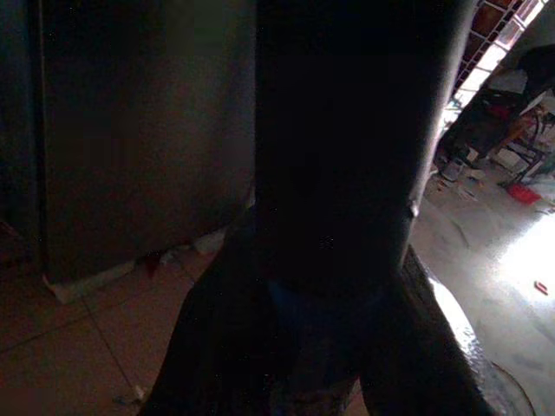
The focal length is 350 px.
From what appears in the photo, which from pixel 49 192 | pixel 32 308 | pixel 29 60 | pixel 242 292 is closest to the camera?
pixel 242 292

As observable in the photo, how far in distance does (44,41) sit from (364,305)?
59.6 centimetres

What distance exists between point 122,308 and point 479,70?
99.7cm

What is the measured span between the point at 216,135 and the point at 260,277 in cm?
81.9

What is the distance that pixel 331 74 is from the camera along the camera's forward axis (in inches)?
2.42

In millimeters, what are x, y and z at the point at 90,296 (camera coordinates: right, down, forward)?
(-479, 239, 907)

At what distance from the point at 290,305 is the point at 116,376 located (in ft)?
2.961

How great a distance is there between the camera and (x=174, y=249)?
3.628ft

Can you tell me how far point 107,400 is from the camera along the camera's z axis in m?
0.760

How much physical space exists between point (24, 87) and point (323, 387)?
658 mm

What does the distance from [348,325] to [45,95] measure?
625mm

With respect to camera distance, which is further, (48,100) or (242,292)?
(48,100)

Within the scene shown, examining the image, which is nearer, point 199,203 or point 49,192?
point 49,192

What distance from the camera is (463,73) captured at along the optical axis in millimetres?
715

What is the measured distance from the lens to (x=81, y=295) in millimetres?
894

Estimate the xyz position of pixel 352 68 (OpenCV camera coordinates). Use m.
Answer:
(0.013, -0.023, 0.060)

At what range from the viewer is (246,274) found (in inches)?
2.62

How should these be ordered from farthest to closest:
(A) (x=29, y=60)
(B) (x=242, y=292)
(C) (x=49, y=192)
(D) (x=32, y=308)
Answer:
(D) (x=32, y=308) > (C) (x=49, y=192) > (A) (x=29, y=60) > (B) (x=242, y=292)

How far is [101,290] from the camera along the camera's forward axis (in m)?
0.928

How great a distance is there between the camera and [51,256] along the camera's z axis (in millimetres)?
753

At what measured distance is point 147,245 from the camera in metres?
0.947

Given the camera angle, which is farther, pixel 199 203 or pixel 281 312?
pixel 199 203

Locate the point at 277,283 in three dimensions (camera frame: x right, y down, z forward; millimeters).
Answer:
(0, 14, 63)
